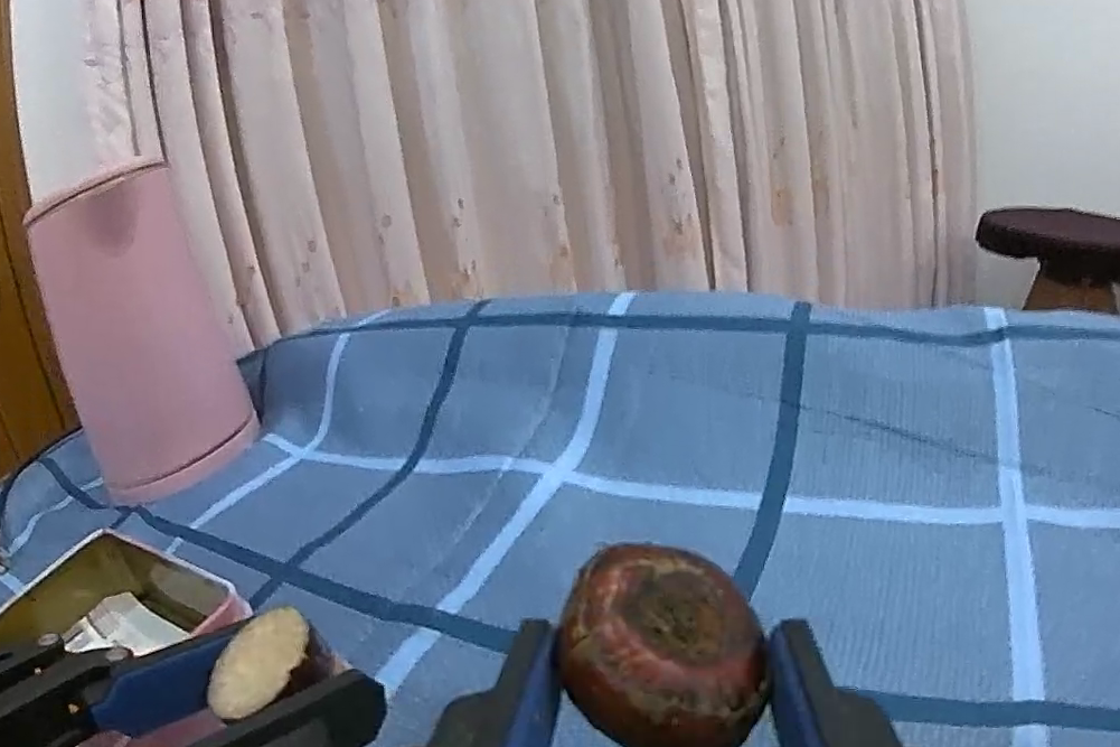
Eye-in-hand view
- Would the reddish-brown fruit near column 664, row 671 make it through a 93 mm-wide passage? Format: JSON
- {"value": true}
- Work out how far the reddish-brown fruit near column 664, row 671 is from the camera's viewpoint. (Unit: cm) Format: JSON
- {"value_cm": 10.2}
